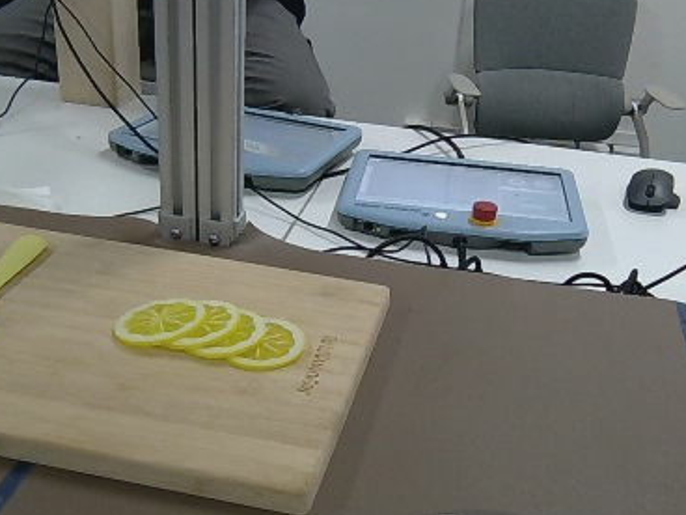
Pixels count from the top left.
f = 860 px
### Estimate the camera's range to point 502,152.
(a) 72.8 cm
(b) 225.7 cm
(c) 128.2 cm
(c)

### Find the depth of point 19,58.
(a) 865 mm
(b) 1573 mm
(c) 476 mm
(b)

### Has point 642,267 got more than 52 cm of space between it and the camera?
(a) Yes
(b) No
(a)

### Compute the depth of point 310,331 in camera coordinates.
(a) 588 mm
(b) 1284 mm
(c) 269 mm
(a)

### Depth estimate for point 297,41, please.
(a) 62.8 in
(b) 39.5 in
(a)

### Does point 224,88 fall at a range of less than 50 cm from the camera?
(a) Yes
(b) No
(b)

